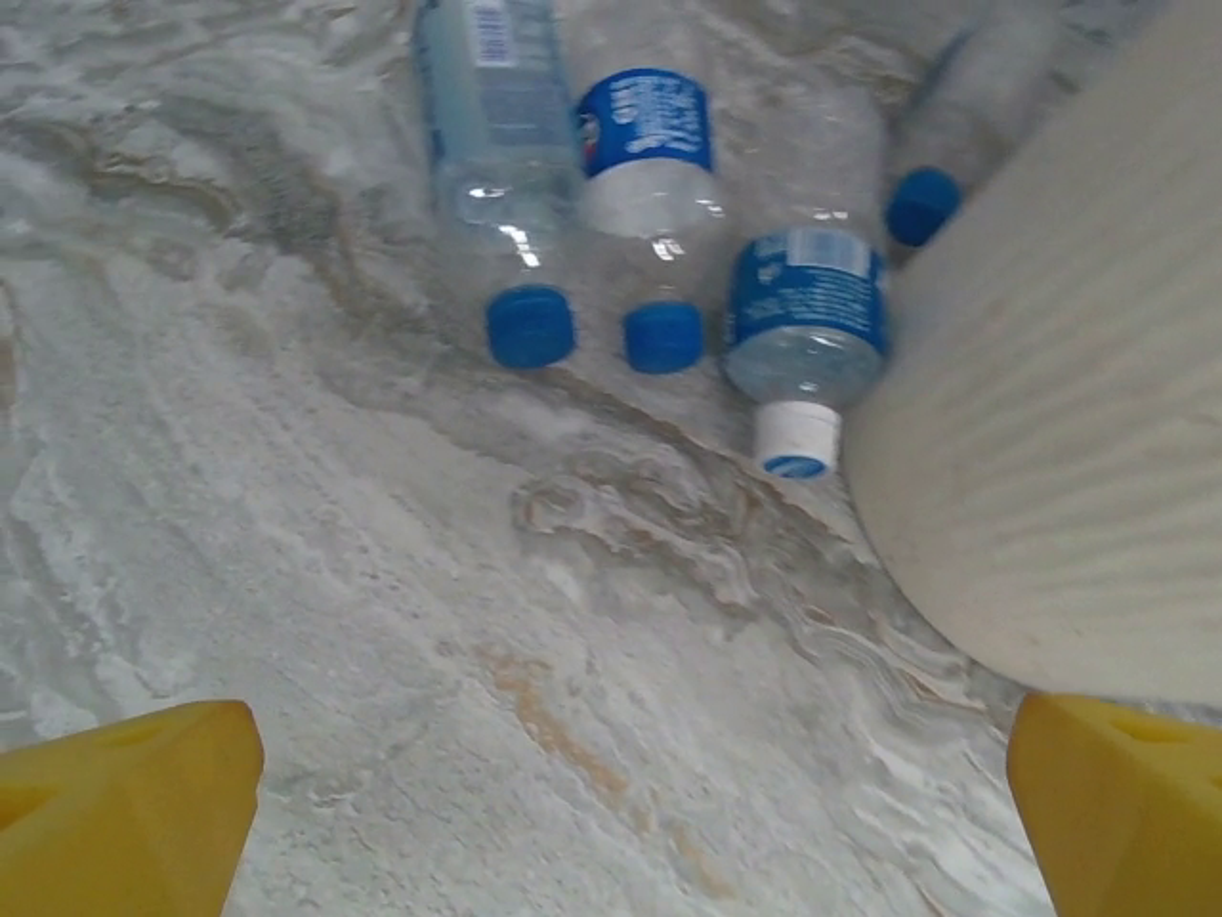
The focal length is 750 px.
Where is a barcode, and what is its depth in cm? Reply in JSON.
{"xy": [833, 249], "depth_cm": 28.3}
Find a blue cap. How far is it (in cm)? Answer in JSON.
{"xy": [531, 335], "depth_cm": 26.6}
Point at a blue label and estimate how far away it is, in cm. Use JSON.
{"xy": [642, 113], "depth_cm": 28.6}
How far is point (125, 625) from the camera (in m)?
0.236
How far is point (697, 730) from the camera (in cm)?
27.6
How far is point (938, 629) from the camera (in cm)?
31.5
